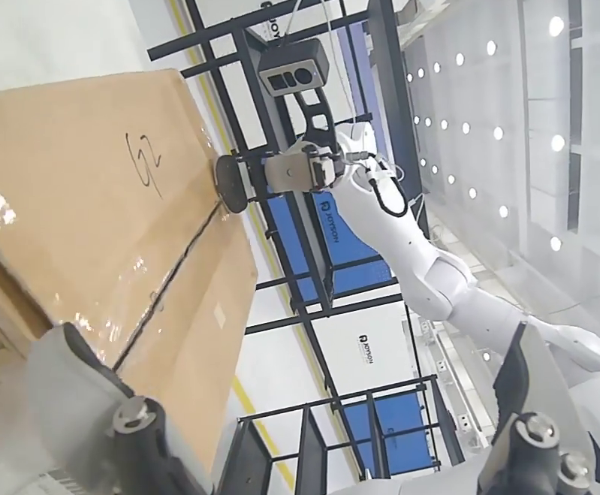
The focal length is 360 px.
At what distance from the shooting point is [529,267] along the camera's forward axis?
516.6 cm

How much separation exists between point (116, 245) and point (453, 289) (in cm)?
53.4

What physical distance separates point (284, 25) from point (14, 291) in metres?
3.121

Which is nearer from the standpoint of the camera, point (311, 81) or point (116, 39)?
point (311, 81)

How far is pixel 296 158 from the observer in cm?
40.4

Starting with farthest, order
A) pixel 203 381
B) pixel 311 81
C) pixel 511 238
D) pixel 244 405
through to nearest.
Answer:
1. pixel 511 238
2. pixel 244 405
3. pixel 311 81
4. pixel 203 381

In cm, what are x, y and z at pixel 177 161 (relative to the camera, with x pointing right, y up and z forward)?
(-10.0, 6.9, 32.3)

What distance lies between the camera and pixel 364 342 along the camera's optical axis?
11.838ft

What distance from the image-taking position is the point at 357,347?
3.633 m

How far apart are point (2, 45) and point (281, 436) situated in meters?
2.671

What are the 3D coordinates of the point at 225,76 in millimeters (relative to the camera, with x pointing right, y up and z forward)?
(-547, 1263, 2987)

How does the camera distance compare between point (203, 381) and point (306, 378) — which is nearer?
point (203, 381)

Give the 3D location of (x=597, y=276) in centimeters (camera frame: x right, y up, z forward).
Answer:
(388.0, -32.3, 422.3)

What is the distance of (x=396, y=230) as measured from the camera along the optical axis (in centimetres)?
56.5

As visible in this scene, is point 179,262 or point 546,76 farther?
point 546,76

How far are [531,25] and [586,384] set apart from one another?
5.485m

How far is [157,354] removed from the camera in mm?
214

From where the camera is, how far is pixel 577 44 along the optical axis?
4.009 meters

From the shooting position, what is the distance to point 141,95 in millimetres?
299

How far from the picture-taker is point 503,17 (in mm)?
4740

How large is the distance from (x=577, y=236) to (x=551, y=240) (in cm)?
37.1

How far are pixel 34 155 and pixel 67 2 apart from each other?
0.476 metres

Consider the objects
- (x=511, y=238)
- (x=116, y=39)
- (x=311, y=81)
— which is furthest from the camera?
(x=511, y=238)
